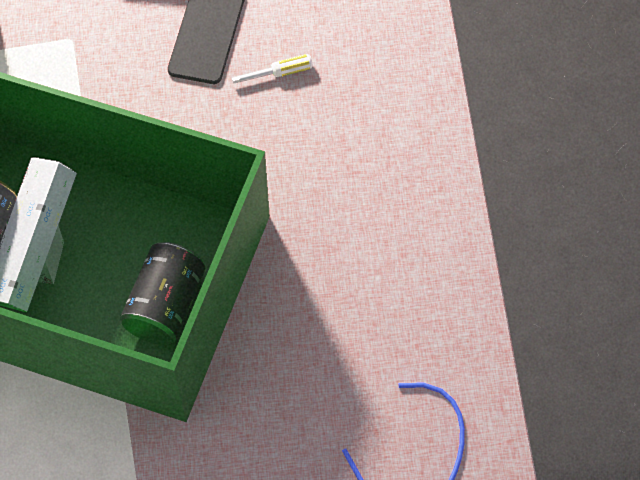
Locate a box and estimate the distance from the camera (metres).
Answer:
(32,230), 1.879 metres

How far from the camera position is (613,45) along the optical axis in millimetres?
3204

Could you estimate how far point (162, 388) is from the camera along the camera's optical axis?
180.7 cm

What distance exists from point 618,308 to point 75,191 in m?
1.28

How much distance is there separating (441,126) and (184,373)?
52.5cm

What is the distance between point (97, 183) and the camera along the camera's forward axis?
203.6 cm

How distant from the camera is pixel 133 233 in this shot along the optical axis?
2.00 m

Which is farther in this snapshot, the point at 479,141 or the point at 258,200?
the point at 479,141

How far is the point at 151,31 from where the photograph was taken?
214.7cm

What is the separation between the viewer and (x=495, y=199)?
9.983 feet

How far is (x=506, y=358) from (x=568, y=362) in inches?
39.07

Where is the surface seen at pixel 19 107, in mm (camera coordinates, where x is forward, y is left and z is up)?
(1967, 382, 168)

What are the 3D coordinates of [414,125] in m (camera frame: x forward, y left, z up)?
(2.078, -0.127, 0.154)

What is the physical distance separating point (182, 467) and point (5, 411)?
0.759 ft

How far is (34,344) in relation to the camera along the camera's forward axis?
1.82 metres

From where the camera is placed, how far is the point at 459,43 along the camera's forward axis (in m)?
3.21

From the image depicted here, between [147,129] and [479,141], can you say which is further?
[479,141]
